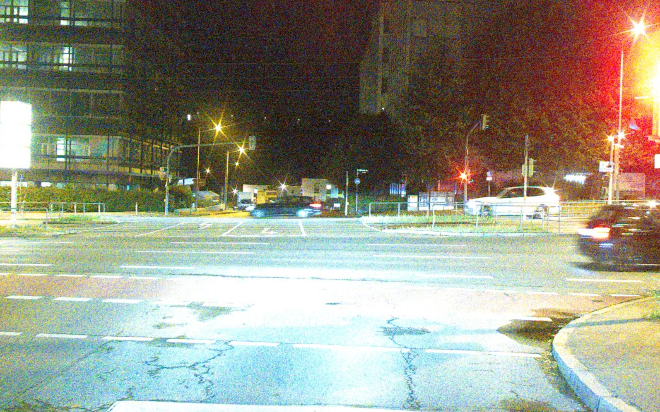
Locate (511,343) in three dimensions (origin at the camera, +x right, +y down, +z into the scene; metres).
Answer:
(1.98, 1.44, 7.31)

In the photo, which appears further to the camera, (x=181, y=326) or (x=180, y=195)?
(x=180, y=195)

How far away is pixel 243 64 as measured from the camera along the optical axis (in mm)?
27666

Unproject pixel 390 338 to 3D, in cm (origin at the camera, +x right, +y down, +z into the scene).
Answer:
(66, 139, 739)

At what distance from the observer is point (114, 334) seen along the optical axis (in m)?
7.25

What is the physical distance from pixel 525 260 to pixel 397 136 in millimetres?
43577

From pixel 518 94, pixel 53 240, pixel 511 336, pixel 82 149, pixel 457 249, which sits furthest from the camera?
pixel 82 149

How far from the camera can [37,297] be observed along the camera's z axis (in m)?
9.56

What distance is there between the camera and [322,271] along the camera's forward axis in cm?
1350

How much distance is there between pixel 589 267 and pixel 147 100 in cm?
5835

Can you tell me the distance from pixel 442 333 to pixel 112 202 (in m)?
50.8

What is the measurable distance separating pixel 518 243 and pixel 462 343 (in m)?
13.6

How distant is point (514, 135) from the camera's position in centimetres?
5336

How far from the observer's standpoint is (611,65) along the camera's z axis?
4878cm

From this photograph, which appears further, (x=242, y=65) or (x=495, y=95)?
(x=495, y=95)

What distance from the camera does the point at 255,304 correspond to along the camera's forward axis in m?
9.35

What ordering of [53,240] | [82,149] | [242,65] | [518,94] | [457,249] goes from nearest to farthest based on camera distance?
[457,249], [53,240], [242,65], [518,94], [82,149]

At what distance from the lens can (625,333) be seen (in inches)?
302

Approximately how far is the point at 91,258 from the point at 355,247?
23.2 feet

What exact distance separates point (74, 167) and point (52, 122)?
4222 millimetres

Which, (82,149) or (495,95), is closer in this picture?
(495,95)

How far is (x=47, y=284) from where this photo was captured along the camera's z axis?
1092 centimetres

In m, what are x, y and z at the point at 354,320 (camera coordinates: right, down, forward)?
(0.30, 1.37, 8.37)
